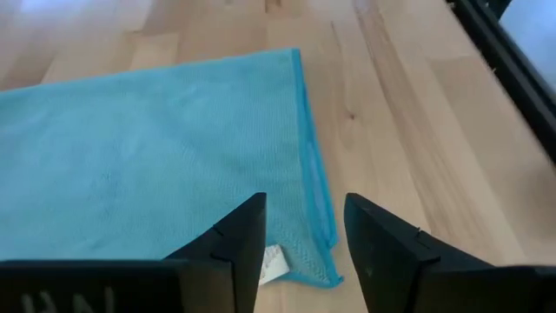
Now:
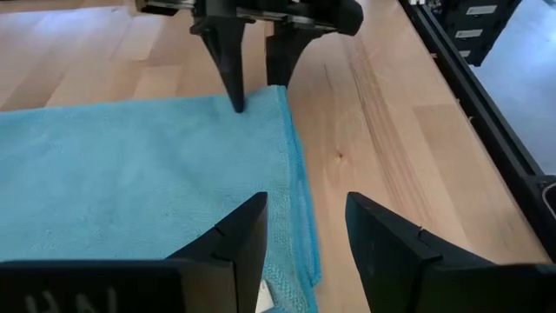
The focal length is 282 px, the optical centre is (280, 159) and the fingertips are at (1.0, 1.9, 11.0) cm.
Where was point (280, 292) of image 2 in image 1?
[295, 256]
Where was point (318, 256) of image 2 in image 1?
[333, 217]
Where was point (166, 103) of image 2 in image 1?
[166, 72]
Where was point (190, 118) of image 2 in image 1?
[191, 86]
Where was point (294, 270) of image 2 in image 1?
[309, 233]
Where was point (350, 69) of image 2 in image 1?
[360, 26]
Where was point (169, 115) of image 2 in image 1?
[170, 83]
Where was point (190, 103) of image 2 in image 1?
[191, 70]
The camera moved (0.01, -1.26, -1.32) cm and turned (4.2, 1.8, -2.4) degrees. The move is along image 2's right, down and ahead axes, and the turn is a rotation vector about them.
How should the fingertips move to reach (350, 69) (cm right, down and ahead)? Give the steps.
Match in image 1: (360, 26)
Lens distortion: small, but there's too little parallax to triangulate reliably
Depth ≈ 31.8 cm
Right of the camera = (x - centre x) × depth / focal length = (350 - 280) × 31.8 / 282 = 7.9 cm
Down from the camera = (y - centre y) × depth / focal length = (69 - 159) × 31.8 / 282 = -10.1 cm
From the fingertips = (right, down, depth) - fingertips = (7.9, -10.1, 31.8) - (1.0, 1.9, 11.0) = (6.9, -12.0, 20.8) cm
Between the fingers? no
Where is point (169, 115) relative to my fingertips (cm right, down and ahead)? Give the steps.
Match in image 1: (170, 83)
Lens distortion: small
With the camera's turn undone = (170, 83) rotated by (-4.2, -1.8, 2.4) degrees = (165, 99)
Parallax in y = 99 - 115 = -16 px
Pixels from centre = 99 - 159 = -60 px
Depth = (focal length × move down - pixels from centre × move ahead) / parallax = (282 × (-1.26) - (-60) × (-1.32)) / (-16) = (-355.32 - 79.2) / (-16) = -434.52 / (-16) = 27.2 cm
Right of the camera = (x - centre x) × depth / focal length = (169 - 280) × 27.2 / 282 = -10.7 cm
Down from the camera = (y - centre y) × depth / focal length = (115 - 159) × 27.2 / 282 = -4.2 cm
From the fingertips = (right, down, depth) - fingertips = (-10.7, -4.2, 27.2) - (1.0, 1.9, 11.0) = (-11.7, -6.1, 16.2) cm
Between the fingers? no
